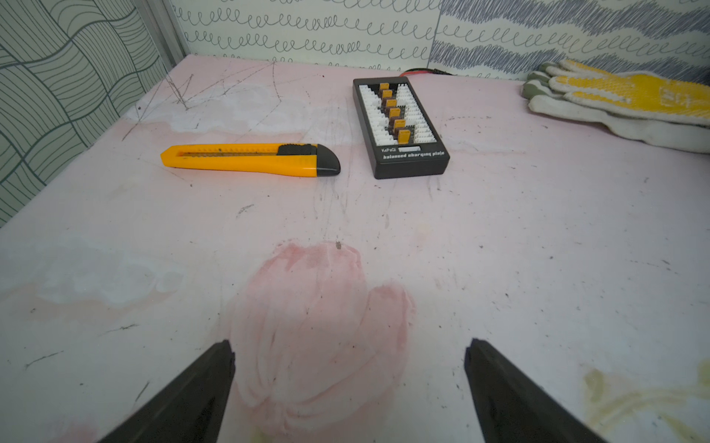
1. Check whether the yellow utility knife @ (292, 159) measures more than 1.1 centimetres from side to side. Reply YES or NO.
YES
